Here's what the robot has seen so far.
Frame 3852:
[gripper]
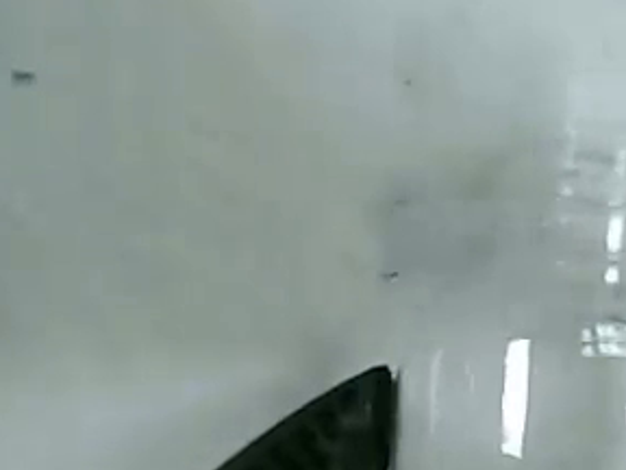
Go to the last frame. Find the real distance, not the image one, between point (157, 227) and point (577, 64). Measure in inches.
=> 2.3 in
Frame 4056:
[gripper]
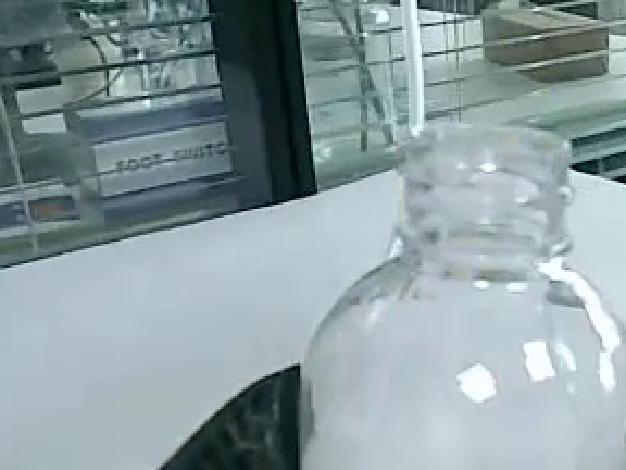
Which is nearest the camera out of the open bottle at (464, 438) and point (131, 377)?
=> the open bottle at (464, 438)
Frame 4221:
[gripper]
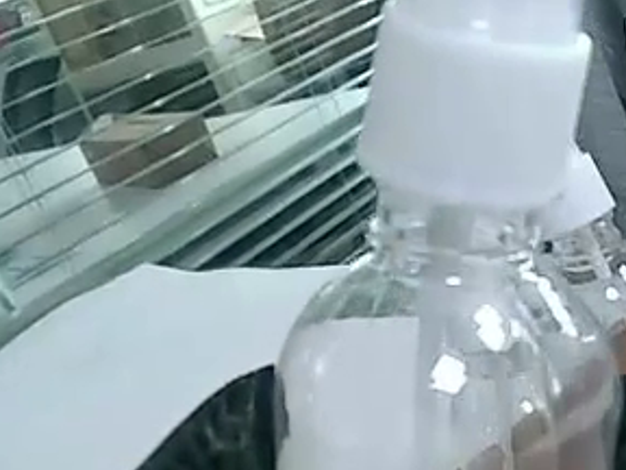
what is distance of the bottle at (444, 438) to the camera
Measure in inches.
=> 4.5 in
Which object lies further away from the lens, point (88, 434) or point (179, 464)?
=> point (88, 434)
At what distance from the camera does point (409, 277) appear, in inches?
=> 4.5 in
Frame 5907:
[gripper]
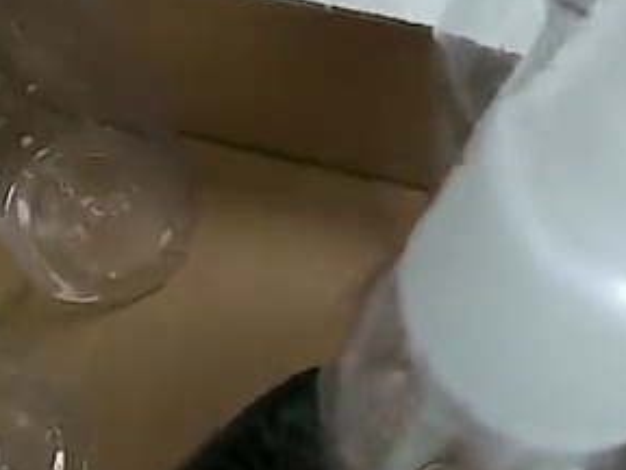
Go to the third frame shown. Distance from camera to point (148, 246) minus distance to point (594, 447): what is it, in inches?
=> 35.7 in
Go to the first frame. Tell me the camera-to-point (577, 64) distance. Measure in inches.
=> 5.0 in
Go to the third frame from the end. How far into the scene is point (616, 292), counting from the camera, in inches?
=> 21.0 in
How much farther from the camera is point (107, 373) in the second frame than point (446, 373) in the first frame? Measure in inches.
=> 14.6 in
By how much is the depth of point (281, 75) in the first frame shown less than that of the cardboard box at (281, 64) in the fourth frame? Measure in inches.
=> 2.2 in
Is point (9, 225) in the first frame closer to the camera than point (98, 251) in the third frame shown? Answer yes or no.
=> yes
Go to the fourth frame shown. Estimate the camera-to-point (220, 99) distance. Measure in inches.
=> 7.8 in
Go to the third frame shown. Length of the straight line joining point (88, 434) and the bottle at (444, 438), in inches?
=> 22.0 in
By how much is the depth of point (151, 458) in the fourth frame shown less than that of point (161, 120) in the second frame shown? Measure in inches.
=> 24.8 in
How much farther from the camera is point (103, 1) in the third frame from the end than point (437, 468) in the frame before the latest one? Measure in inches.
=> 26.4 in
